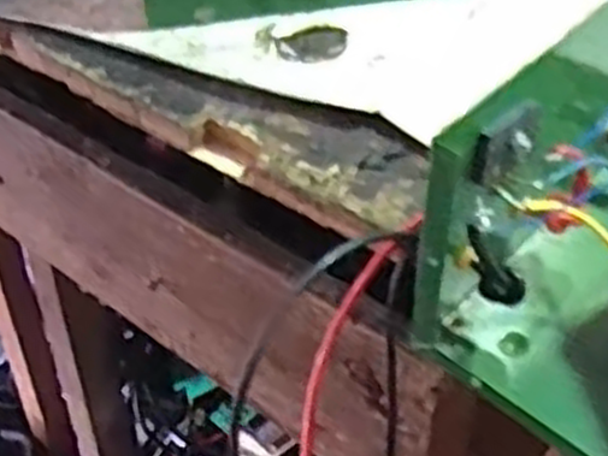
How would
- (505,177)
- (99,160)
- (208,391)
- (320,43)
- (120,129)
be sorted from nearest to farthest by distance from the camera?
(505,177), (320,43), (99,160), (120,129), (208,391)

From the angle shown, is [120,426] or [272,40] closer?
[272,40]

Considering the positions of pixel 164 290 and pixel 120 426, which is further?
pixel 120 426

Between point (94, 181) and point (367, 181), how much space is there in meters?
0.189

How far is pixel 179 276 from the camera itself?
51.2cm

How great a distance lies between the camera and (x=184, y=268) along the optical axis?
1.652 ft

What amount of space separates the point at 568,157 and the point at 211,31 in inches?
8.61

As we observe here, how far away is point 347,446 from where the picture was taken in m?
0.510

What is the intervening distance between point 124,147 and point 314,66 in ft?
0.609

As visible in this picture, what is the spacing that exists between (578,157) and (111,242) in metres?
0.304

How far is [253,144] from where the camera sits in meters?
0.426

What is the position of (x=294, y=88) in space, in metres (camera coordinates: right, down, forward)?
(-0.004, -0.065, 0.440)

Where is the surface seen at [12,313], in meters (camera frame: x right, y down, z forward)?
(-0.299, 0.089, 0.954)

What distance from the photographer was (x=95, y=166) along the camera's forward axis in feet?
1.702

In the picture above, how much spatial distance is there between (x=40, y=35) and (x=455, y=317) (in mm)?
266

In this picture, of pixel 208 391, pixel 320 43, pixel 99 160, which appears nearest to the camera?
pixel 320 43

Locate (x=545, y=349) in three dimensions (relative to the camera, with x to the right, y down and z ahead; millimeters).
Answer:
(82, 41, 347)

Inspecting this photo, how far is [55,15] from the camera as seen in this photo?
0.492 m

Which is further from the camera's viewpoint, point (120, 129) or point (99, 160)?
point (120, 129)

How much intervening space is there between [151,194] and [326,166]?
130mm

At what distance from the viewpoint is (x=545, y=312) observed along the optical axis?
1.173ft

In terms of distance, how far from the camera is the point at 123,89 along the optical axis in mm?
452

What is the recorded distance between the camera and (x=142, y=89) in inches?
17.70
